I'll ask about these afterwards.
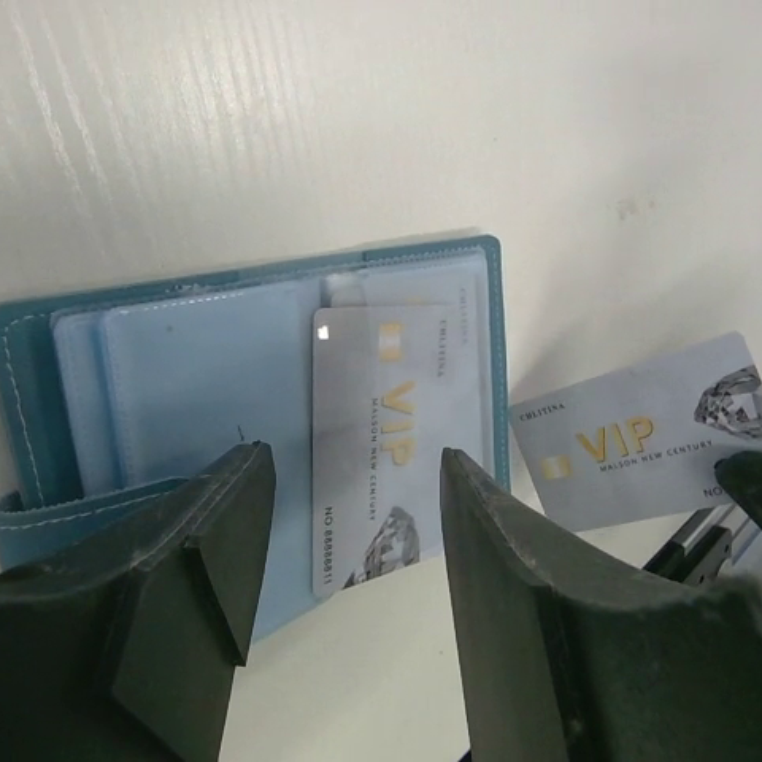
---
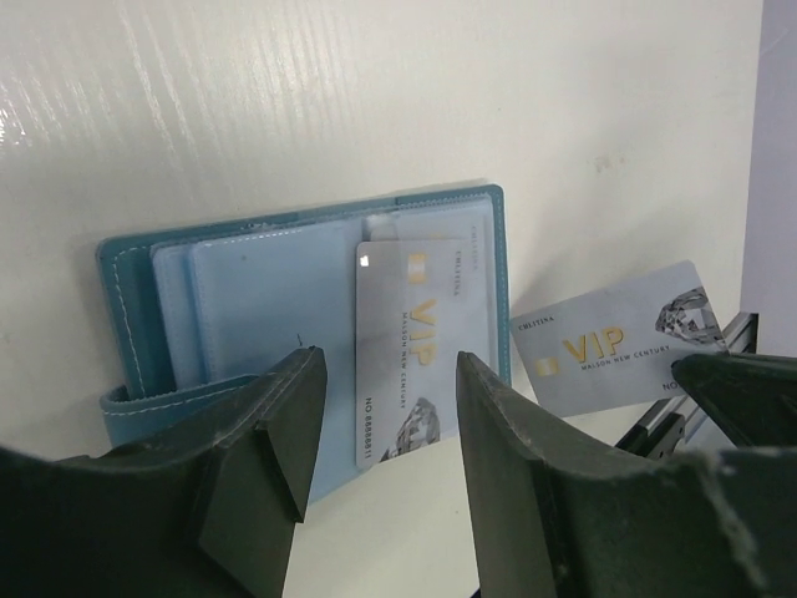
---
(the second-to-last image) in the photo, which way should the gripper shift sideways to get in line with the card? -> right
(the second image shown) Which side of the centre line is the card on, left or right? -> right
